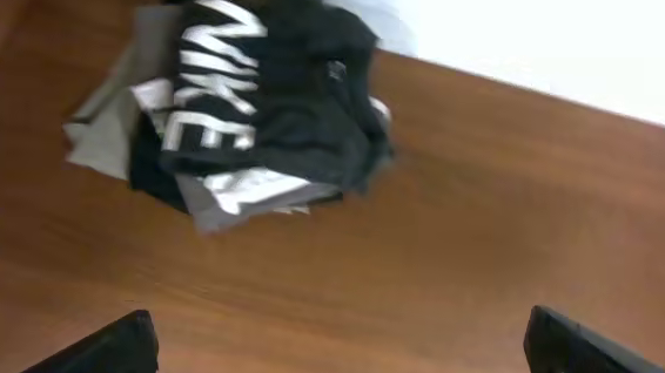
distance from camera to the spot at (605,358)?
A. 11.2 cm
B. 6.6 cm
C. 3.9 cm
B
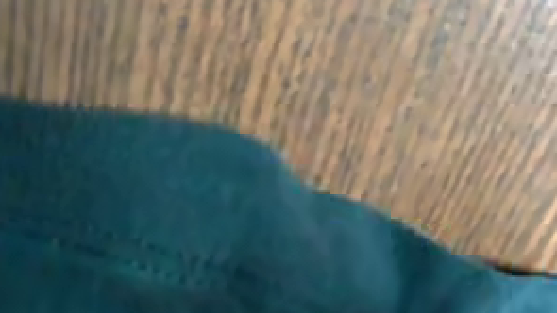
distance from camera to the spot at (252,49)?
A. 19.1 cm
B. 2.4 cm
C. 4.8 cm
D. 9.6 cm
D
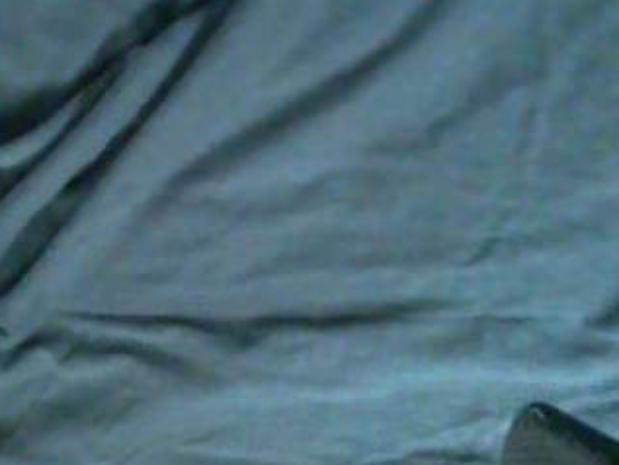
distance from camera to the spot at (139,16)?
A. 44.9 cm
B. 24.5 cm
B
